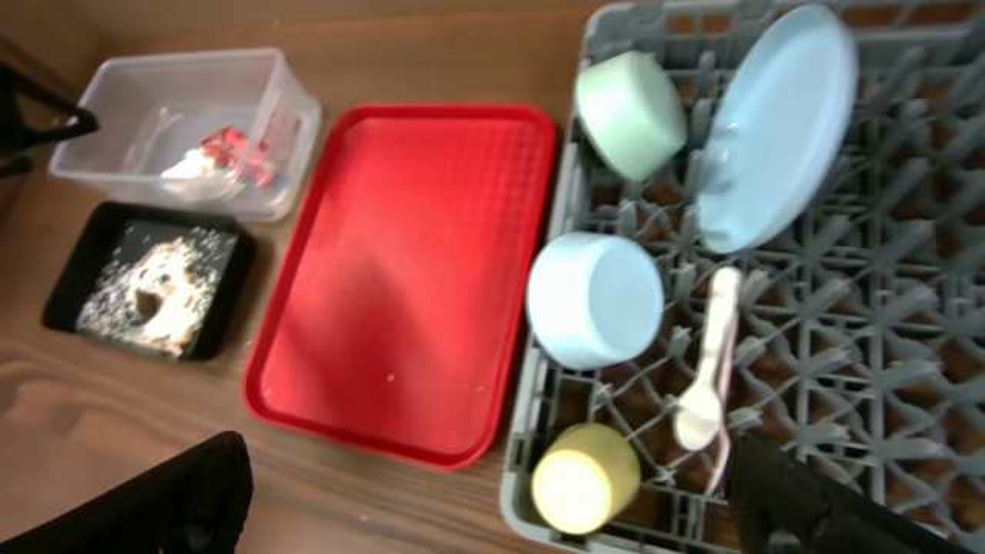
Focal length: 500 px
1. The light blue plate located at (x=777, y=123) — how much sideways and how much up or down to line up?
Right by 23.2 cm, then up by 1.7 cm.
2. How far forward of the tool tip is the white spoon located at (x=711, y=370), along the tool axis?
About 27.0 cm.
3. Work out how far left or right the white spoon located at (x=711, y=370) is from the claw.
Right by 18.3 cm.
4. What forward distance along the approach axis separates the fingertips from the light blue plate located at (x=777, y=123)?
About 34.5 cm.
